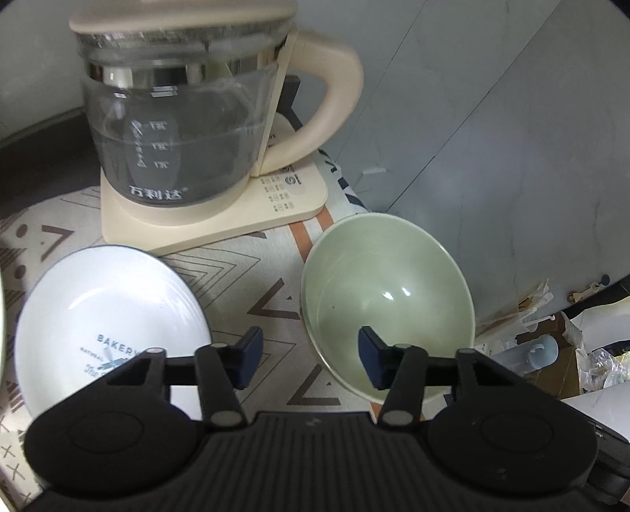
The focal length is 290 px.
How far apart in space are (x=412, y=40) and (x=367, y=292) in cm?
40.7

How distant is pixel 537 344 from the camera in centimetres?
43.2

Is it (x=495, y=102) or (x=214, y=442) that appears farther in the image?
(x=495, y=102)

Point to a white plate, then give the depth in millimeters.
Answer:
[106, 311], 190 millimeters

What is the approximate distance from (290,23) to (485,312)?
2.935 ft

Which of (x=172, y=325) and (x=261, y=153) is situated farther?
(x=261, y=153)

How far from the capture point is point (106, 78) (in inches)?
4.12

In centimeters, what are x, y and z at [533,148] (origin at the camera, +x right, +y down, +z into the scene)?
(53.1, -27.3, 51.2)

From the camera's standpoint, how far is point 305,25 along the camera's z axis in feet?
0.90

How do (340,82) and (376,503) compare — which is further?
(340,82)

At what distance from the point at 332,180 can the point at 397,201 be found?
718 millimetres

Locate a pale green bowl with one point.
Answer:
(388, 299)

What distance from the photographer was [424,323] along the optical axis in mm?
245

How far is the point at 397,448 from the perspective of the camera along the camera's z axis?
0.160ft

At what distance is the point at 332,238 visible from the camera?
212 mm

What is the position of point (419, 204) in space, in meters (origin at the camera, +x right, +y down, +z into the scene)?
(0.352, -0.191, 0.902)

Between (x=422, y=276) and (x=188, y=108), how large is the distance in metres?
0.22

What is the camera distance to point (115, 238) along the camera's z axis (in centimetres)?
20.3

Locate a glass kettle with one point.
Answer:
(185, 117)

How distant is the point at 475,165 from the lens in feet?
2.23
